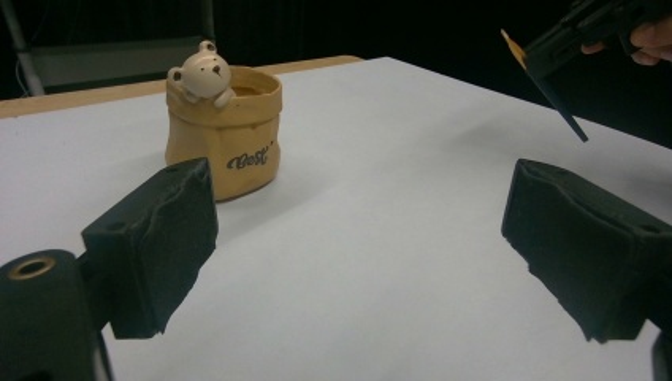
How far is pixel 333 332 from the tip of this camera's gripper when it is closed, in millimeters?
102

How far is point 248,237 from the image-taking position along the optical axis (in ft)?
0.736

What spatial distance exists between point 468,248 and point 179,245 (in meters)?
0.213

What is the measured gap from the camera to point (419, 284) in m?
0.208

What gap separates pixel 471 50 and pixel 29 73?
1591 mm

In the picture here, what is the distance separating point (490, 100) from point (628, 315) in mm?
549

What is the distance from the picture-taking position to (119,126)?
325 mm

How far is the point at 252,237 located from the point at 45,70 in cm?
169.4

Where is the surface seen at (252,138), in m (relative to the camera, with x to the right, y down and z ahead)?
(-0.057, -0.035, 0.236)

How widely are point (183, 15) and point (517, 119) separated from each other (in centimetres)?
189.3

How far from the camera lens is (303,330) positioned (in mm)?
173

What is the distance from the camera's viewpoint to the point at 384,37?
129.7 centimetres

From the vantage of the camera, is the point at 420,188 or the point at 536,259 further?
the point at 420,188

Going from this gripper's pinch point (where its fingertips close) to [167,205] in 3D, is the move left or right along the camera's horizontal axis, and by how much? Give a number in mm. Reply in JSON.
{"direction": "left", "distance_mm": 40}

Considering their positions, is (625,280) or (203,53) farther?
(203,53)

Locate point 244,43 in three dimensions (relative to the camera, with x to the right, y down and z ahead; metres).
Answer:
(-0.636, -1.023, 2.386)

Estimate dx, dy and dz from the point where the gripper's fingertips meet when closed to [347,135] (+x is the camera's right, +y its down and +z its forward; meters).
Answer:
(0.008, -0.055, 0.268)

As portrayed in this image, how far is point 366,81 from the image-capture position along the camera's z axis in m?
0.555

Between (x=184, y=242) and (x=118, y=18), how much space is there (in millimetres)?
2034

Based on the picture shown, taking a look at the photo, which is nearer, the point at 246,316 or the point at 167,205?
the point at 167,205

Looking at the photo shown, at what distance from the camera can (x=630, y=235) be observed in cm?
6.2

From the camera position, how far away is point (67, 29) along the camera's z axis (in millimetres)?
1527

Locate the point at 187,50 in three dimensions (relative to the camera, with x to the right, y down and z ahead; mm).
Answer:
(-752, -713, 1734)

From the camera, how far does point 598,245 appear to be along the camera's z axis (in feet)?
0.221

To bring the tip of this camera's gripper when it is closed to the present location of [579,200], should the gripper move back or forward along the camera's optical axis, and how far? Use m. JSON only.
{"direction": "back", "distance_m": 0.035}

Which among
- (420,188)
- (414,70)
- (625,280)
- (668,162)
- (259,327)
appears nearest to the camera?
(625,280)

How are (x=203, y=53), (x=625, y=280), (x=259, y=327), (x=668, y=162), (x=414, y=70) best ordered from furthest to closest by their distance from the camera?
(x=414, y=70), (x=668, y=162), (x=203, y=53), (x=259, y=327), (x=625, y=280)
